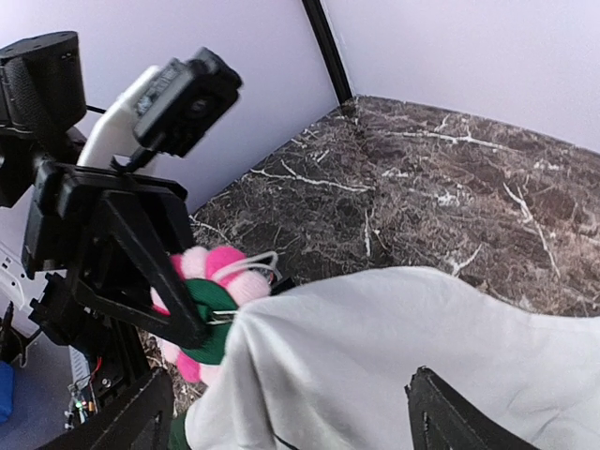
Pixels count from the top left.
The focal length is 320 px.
Measure the spot at (487,327) to the spot at (535,306), straight line. Answer in inches. A rough figure will do. Spell it out.
three inches
Depth-wise, the spot at (515,195) or the spot at (535,306): which comes first?
the spot at (535,306)
Estimate the distance that separates the spot at (515,195) and the spot at (307,255). Answer in inches. A rough figure will do. Spell it out.
twelve inches
Give the 3D distance separating the spot at (559,97) and the spot at (284,285). Answer in inches. A rough figure will do. Spell it out.
twenty-one inches
Is the spot at (455,414) nearer the camera than the spot at (559,97), or is it the reverse?
the spot at (455,414)
How far is the spot at (487,327) from where the picture was taken? Answer in inches. A rough figure will do. Spell it out.
ten inches
